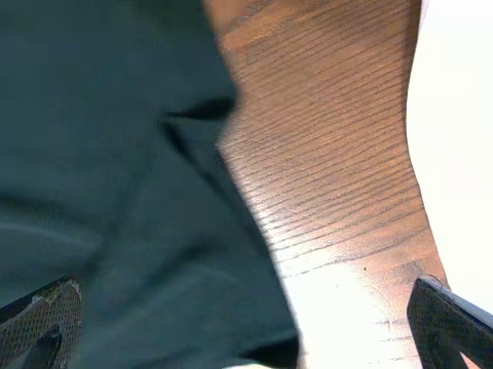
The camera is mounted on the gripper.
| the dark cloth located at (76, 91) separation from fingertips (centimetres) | 19.4 |
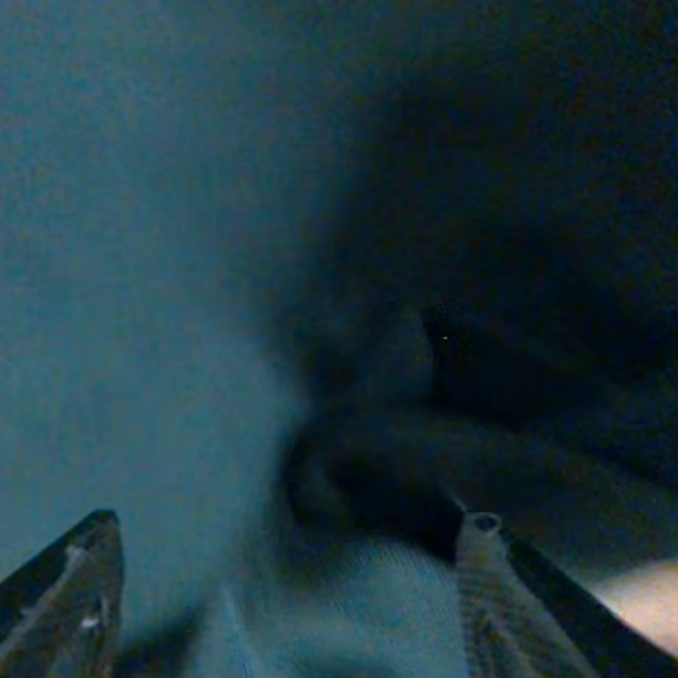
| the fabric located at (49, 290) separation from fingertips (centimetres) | 9.1 |
